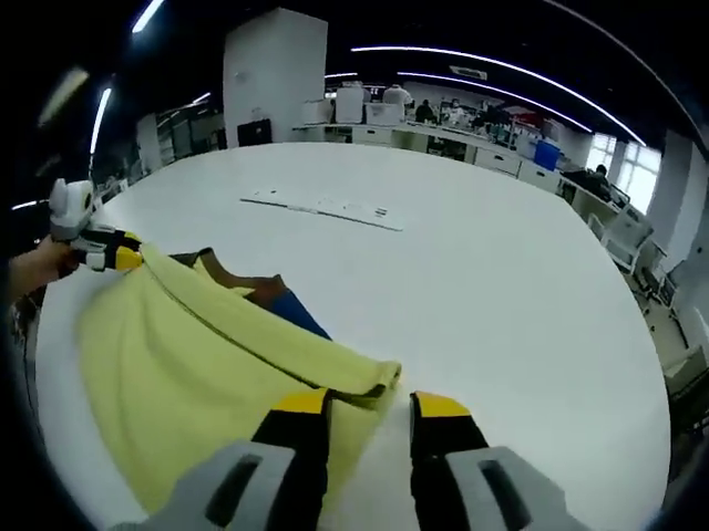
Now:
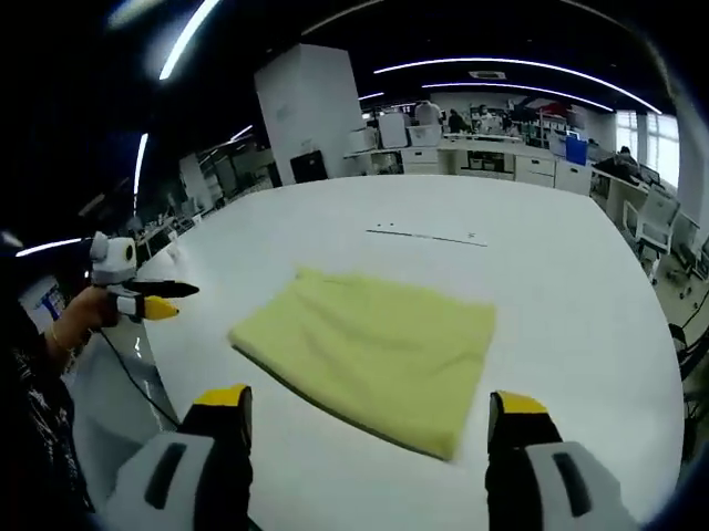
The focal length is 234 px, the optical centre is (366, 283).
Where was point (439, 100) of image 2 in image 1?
[412, 89]
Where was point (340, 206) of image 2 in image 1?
[241, 171]
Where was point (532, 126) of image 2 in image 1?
[502, 129]
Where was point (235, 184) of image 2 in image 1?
[189, 149]
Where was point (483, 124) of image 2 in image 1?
[451, 117]
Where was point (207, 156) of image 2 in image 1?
[167, 118]
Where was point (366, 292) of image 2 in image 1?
[170, 297]
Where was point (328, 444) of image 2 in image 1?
out of view
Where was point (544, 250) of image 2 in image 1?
[505, 252]
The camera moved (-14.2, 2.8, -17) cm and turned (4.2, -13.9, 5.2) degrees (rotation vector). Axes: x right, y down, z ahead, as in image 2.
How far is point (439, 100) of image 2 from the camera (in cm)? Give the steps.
Same point in image 1: (412, 89)
Lens distortion: too large to triangulate
Depth ~ 444.4 cm
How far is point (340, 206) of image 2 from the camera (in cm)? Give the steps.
Same point in image 1: (241, 171)
Lens distortion: too large to triangulate
Depth ~ 79.1 cm
